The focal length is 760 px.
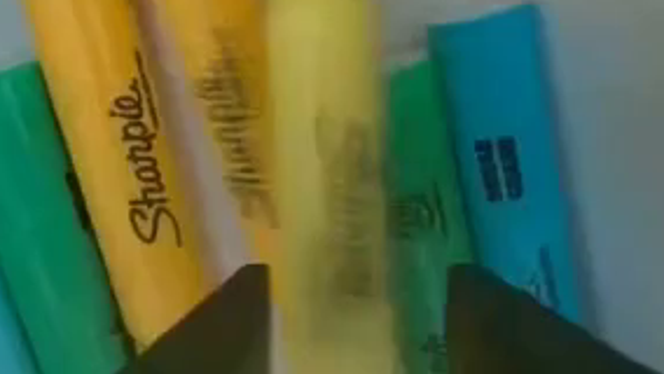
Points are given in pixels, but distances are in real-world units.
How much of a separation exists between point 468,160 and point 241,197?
0.039 m

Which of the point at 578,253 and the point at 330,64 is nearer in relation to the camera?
the point at 330,64

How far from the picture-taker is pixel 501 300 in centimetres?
9.3

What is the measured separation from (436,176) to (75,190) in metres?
0.063

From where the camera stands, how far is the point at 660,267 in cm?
11.6

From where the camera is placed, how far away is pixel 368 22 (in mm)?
112

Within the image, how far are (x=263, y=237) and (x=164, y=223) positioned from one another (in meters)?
0.017

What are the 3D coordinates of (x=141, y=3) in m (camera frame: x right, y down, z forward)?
(-0.033, -0.032, 0.128)

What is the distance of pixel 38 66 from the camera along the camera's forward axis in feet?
0.415

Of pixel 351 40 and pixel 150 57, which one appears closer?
pixel 351 40

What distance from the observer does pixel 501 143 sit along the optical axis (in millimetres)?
130

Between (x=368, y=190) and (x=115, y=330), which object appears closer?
(x=368, y=190)

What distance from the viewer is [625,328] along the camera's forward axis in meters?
0.133

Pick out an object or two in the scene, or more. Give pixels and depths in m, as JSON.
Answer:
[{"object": "yellow highlighter", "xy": [321, 22], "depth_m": 0.108}]

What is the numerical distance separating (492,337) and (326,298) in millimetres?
31

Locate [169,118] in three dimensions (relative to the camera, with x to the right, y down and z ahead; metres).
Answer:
(-0.029, -0.012, 0.133)

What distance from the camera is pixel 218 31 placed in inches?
4.71

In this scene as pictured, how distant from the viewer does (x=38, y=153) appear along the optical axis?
4.98 inches
